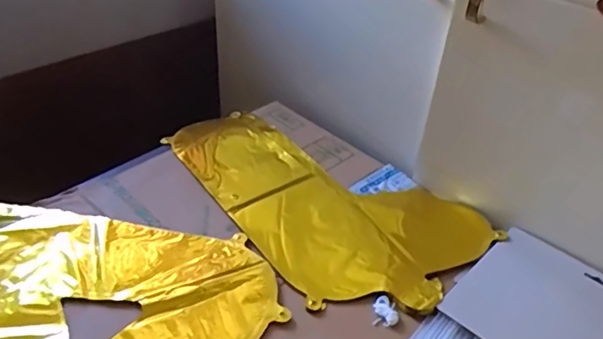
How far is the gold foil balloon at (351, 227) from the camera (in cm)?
64.7
